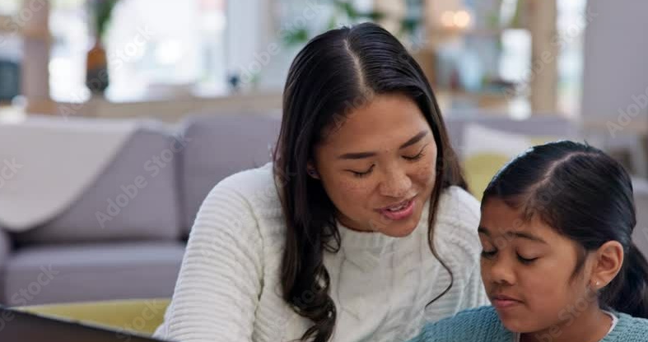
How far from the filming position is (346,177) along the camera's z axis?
50.9 inches

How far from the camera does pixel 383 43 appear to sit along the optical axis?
1.34 meters

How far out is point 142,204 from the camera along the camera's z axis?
3356 millimetres

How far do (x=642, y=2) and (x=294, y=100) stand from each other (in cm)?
478

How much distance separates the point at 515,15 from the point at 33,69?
2503 millimetres

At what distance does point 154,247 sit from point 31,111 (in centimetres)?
169

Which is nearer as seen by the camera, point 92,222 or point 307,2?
point 92,222

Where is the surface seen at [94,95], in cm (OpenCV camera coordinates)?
(-110, -36, 479)

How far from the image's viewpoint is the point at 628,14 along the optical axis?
570 centimetres

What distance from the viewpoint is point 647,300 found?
53.9 inches

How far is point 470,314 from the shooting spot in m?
1.37

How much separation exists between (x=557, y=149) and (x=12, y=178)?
2.36 meters

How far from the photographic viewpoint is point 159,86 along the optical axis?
547 cm

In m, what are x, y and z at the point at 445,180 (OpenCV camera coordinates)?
(0.17, 0.01, 1.45)

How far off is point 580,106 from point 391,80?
4835 mm

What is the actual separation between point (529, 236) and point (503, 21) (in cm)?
437

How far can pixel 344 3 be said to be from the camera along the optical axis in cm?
566

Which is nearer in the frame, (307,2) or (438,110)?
(438,110)

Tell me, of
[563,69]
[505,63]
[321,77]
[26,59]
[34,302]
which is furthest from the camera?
[563,69]

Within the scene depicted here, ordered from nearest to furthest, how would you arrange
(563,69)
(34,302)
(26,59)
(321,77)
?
(321,77) < (34,302) < (26,59) < (563,69)

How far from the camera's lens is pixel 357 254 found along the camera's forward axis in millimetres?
1448

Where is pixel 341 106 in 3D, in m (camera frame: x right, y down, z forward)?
(0.02, -0.08, 1.28)

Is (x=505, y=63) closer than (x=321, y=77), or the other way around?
(x=321, y=77)
